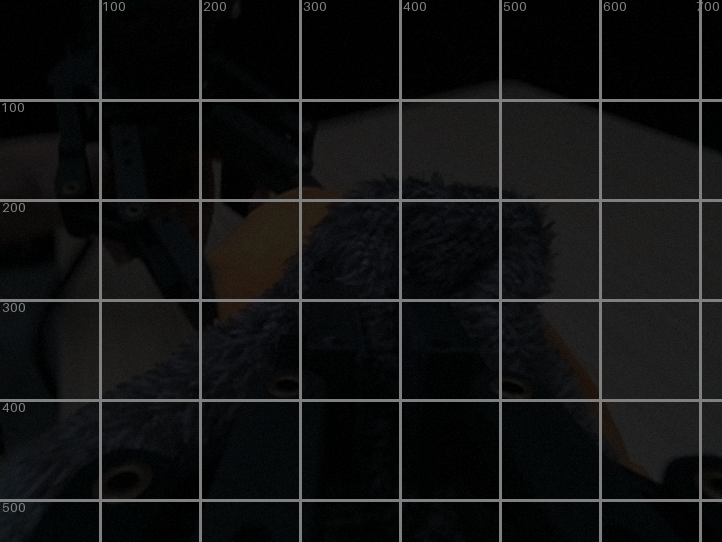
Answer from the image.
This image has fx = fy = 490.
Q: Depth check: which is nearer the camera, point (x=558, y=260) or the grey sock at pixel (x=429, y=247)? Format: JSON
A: {"result": "grey sock at pixel (x=429, y=247)"}
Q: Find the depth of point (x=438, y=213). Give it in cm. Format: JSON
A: {"result_cm": 10.9}
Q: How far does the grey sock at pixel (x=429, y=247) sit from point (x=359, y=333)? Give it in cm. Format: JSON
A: {"result_cm": 3.8}
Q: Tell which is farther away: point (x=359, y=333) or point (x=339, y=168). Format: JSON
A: {"result": "point (x=339, y=168)"}
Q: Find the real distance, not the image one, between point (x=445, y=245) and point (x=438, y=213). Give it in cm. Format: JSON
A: {"result_cm": 0.7}
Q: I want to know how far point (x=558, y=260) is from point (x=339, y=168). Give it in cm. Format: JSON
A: {"result_cm": 23.8}
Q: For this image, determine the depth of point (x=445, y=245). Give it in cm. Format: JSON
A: {"result_cm": 11.1}
